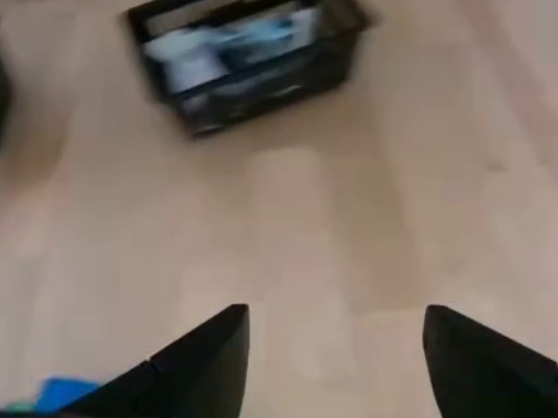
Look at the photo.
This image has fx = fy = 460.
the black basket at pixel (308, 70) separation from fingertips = 252 mm
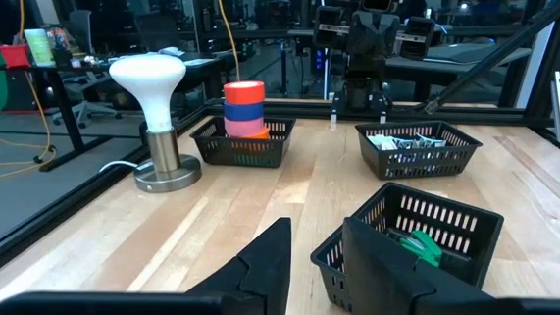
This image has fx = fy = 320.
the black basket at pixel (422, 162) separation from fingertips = 389 mm
